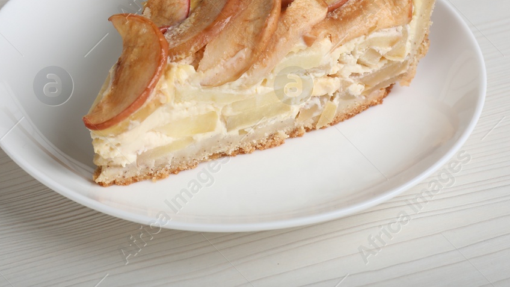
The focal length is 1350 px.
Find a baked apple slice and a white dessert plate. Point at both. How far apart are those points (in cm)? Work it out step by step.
Baked apple slice: at (130, 71), depth ≈ 49.3 cm
White dessert plate: at (228, 191), depth ≈ 48.3 cm
Difference in the image plane ≈ 5.5 cm
Depth difference = 49.3 − 48.3 = 1.0 cm
Straight-line distance = √(difference in the image plane² + depth difference²) = √(5.5² + 1.0²) = 5.6 cm
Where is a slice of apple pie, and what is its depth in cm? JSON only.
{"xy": [260, 34], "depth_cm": 49.4}
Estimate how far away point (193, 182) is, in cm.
48.7
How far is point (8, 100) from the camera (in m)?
0.505
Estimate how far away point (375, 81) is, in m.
0.522
